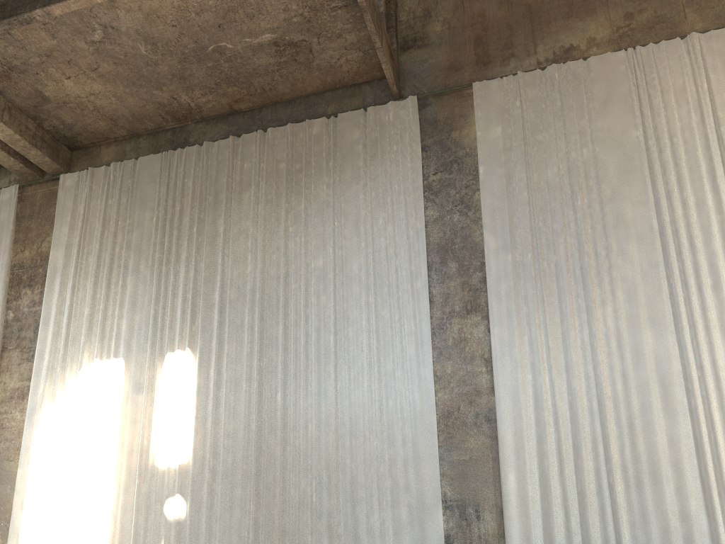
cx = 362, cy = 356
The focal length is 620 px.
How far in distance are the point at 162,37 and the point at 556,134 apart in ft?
22.2

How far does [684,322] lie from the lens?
340 inches

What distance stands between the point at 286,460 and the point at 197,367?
237 centimetres

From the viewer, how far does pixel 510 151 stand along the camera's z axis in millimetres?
10248

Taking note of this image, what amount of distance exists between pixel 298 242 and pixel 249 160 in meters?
2.15

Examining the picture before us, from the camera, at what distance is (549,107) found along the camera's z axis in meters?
10.2

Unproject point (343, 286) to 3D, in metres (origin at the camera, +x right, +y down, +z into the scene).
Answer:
(-0.31, -1.17, 10.44)

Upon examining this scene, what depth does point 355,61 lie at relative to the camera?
1116 cm

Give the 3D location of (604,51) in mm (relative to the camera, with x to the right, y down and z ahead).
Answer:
(4050, -5088, 10391)

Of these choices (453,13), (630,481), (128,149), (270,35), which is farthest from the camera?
(128,149)

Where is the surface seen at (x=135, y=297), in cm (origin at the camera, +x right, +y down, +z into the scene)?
(-425, -109, 1165)

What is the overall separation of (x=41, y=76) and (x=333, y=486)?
29.8 feet

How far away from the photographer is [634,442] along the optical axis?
845cm

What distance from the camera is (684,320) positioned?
341 inches

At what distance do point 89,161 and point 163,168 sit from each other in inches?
83.1

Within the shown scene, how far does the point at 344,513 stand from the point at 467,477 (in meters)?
1.93

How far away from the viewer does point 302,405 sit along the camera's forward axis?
32.9ft

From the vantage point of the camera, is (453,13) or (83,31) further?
(453,13)

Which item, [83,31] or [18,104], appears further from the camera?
[18,104]

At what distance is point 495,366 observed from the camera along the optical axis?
929cm

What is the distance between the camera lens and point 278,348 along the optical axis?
10.5 metres

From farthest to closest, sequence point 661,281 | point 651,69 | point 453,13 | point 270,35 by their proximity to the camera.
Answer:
point 453,13, point 270,35, point 651,69, point 661,281

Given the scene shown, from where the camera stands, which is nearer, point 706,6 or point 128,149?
point 706,6
